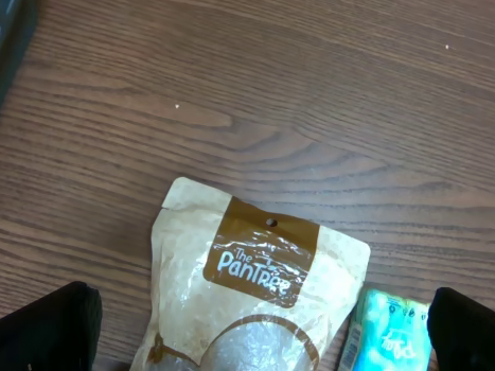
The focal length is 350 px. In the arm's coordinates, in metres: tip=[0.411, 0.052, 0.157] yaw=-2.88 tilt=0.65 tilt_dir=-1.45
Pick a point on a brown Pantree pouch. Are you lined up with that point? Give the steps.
Brown Pantree pouch: at (259, 271)
Where the gripper would land if lowered vertically: (239, 269)
Offset right in the image ≈ 0.014 m
Offset up in the image ≈ -0.002 m
Image right, in the arm's axes = (cos(yaw), sin(yaw)) = (cos(-2.88), sin(-2.88)) = (-0.966, -0.259)
Image up, in the arm's axes = (-sin(yaw), cos(yaw)) = (0.259, -0.966)
Move = offset right · image right + offset up · image up = 0.014 · (-0.966, -0.259) + (-0.002) · (0.259, -0.966) = (-0.014, -0.002) m
New position = tip + move = (0.411, 0.052) + (-0.014, -0.002) = (0.397, 0.050) m
Distance to move = √((-0.014)² + (-0.002)²) = 0.014 m
Lined up (within 0.02 m)? 0.014 < 0.02, so yes
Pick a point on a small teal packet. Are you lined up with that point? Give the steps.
Small teal packet: at (389, 346)
Where the gripper would land if lowered vertically: (239, 269)
Offset right in the image ≈ 0.103 m
Offset up in the image ≈ -0.050 m
Image right, in the arm's axes = (cos(yaw), sin(yaw)) = (cos(-2.88), sin(-2.88)) = (-0.966, -0.259)
Image up, in the arm's axes = (-sin(yaw), cos(yaw)) = (0.259, -0.966)
Move = offset right · image right + offset up · image up = 0.103 · (-0.966, -0.259) + (-0.050) · (0.259, -0.966) = (-0.112, 0.022) m
New position = tip + move = (0.411, 0.052) + (-0.112, 0.022) = (0.299, 0.074) m
Distance to move = √((-0.112)² + 0.022²) = 0.114 m
Lined up (within 0.02 m)? 0.114 ≥ 0.02, so no
